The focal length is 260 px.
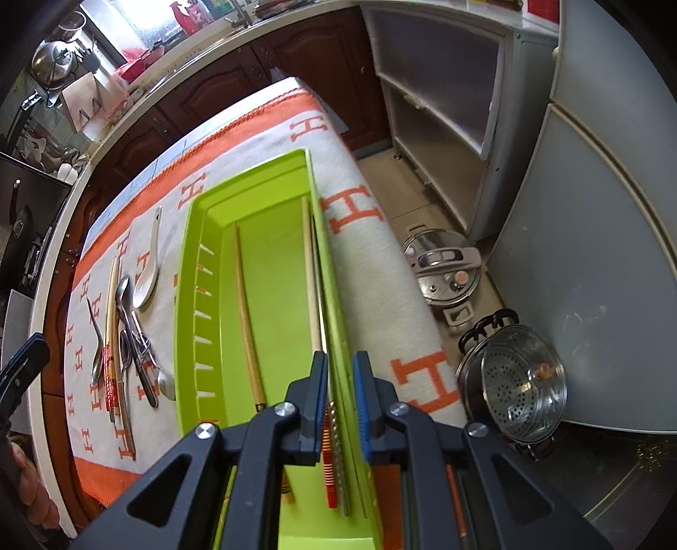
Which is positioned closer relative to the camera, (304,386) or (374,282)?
(304,386)

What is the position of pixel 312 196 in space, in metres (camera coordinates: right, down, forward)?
(-0.017, -0.061, 0.157)

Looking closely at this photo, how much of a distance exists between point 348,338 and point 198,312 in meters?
0.116

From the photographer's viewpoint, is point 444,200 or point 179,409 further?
point 444,200

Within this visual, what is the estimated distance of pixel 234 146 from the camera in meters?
0.298

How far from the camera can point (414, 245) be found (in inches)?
28.88

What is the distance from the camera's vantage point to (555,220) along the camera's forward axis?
13.11 inches

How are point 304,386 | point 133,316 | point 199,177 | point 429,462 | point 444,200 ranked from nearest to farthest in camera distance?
point 429,462 < point 304,386 < point 133,316 < point 199,177 < point 444,200

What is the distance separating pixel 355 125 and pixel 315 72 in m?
0.299

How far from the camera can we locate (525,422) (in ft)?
1.278

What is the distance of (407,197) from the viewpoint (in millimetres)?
944

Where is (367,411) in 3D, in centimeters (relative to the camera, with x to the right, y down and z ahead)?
(0.9, 4.0, 7.9)

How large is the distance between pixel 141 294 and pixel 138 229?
147 millimetres

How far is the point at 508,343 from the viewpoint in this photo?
484 mm

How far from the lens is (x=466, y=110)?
0.405 meters

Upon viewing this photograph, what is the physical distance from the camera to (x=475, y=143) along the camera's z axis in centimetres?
44.1

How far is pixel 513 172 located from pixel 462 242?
29.6 centimetres

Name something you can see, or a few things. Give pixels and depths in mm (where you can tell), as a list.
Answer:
- steamer pot (516, 376): 448 mm
- lime green tray (203, 236): 204 mm
- grey fridge (593, 211)
- pressure cooker (444, 270): 671 mm
